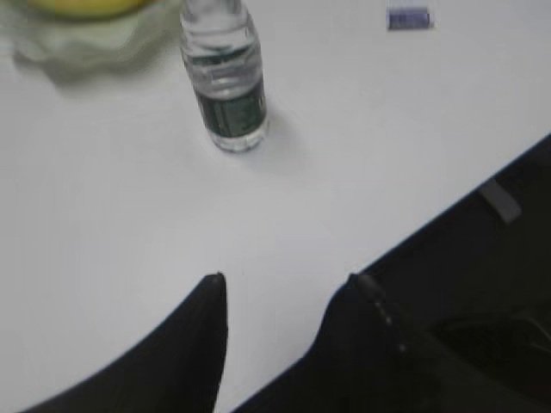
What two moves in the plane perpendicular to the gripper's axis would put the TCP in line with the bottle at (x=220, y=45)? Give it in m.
Left by 0.04 m, then up by 0.06 m.
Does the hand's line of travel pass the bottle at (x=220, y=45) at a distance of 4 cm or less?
No.
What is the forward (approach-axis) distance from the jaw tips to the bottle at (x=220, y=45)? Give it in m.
Approximately 0.20 m.
